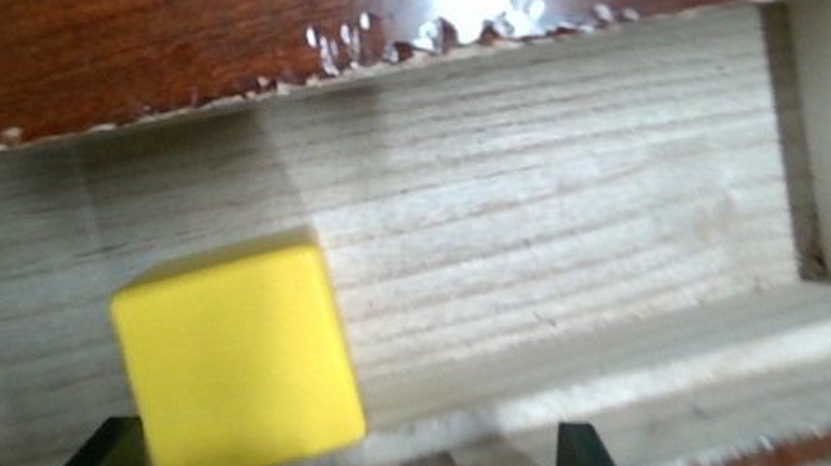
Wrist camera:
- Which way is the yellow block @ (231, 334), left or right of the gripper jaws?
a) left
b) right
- a)
